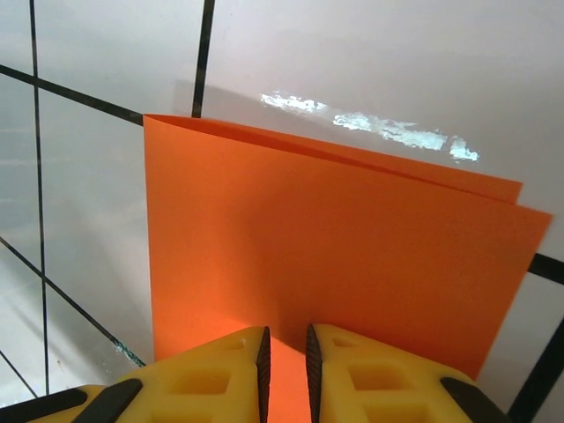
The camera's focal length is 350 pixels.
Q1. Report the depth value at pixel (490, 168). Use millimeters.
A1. 65 millimeters from the camera.

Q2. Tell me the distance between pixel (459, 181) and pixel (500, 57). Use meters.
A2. Best guess: 0.022 meters.

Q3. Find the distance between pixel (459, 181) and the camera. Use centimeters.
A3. That's 6.7 centimeters.

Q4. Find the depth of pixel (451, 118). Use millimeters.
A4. Maybe 67 millimeters.

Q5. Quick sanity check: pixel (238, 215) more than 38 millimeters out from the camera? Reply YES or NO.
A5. YES

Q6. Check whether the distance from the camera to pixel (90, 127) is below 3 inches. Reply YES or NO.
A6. NO

